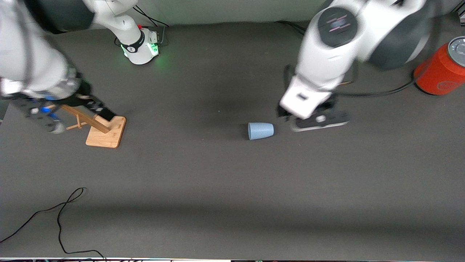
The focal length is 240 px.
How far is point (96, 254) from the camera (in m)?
0.955
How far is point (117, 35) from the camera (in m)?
1.079
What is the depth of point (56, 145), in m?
1.128
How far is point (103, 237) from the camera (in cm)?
97.3
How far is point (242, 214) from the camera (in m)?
0.985
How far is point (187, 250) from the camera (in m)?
0.945
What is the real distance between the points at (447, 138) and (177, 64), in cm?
131.8
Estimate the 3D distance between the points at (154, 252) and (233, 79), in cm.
85.0
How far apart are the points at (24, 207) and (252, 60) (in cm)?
125.0
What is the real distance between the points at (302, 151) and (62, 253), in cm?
108.3
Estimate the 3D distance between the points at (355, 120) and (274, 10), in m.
0.709
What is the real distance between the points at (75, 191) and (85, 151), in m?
0.181
